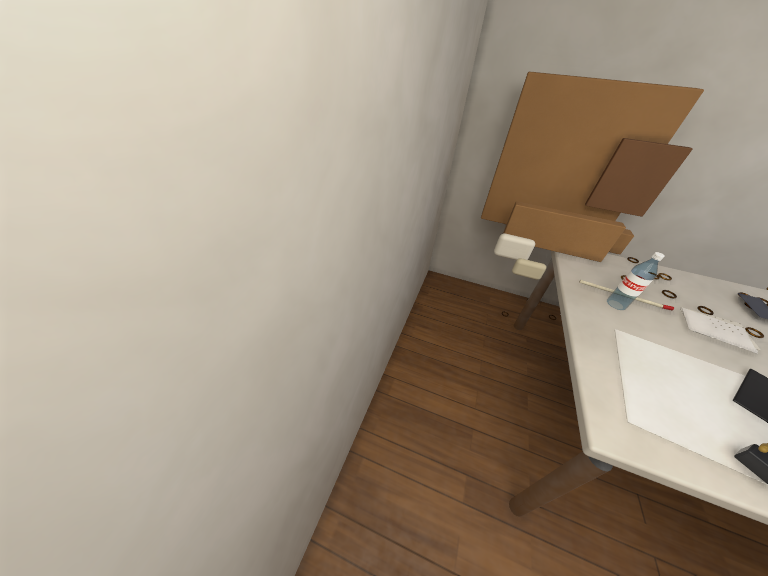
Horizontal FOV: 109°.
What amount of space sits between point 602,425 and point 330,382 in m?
0.834

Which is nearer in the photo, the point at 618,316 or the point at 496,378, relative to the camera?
the point at 618,316

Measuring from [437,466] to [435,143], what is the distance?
5.085ft

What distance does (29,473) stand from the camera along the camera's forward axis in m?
0.200

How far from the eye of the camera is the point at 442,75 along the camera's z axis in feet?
3.280

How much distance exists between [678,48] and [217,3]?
2.097 metres

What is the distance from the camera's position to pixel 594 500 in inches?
51.73

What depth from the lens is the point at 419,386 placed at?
169.9 centimetres

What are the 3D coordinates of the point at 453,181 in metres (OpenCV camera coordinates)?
(0.518, -0.794, 2.046)

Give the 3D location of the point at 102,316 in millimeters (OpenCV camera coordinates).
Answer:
(-221, 22, 215)

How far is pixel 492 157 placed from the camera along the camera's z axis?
186.2 centimetres

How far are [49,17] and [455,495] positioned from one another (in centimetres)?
168.4

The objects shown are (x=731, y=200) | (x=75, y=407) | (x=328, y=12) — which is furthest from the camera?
(x=731, y=200)

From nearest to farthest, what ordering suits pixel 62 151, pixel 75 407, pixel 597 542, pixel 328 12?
1. pixel 62 151
2. pixel 75 407
3. pixel 328 12
4. pixel 597 542

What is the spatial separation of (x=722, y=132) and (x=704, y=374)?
1.334 metres

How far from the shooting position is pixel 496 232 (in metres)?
2.160

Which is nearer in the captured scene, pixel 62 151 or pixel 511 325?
pixel 62 151

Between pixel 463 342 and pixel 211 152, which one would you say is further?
pixel 463 342

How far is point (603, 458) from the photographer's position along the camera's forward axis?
2.585ft

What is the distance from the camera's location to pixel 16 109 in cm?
15.0

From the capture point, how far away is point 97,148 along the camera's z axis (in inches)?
7.28

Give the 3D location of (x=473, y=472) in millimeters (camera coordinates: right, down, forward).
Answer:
(446, 919, 1368)

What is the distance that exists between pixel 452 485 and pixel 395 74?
1.620 metres
